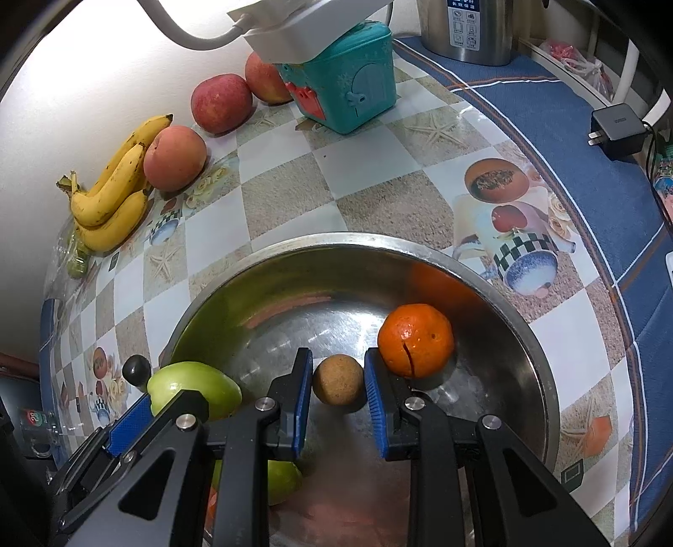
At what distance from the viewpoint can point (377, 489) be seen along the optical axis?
0.381ft

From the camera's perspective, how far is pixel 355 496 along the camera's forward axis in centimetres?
11.8

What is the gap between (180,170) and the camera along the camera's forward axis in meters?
0.201

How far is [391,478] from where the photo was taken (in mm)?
116

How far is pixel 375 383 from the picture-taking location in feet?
0.303

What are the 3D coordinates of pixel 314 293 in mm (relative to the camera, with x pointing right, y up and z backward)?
(-12, -2, -148)

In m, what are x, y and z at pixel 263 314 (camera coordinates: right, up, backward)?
(-0.044, -0.016, -0.154)

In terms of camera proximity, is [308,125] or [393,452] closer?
[393,452]

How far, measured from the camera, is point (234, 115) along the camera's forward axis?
21.9 centimetres

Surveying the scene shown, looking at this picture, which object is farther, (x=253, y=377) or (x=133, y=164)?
(x=133, y=164)

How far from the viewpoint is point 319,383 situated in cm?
11.8

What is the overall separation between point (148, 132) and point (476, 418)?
1.315 feet

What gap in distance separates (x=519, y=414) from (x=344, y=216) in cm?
15.7

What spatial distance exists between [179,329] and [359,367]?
4.42 inches

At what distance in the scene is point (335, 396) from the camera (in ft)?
0.377

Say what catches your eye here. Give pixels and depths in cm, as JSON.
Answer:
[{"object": "small brown fruit", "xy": [337, 380], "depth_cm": 11.6}, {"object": "dimpled orange", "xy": [415, 339], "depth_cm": 10.7}]

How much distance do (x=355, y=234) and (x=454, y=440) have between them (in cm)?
10.0

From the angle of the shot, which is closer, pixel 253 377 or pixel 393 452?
pixel 393 452
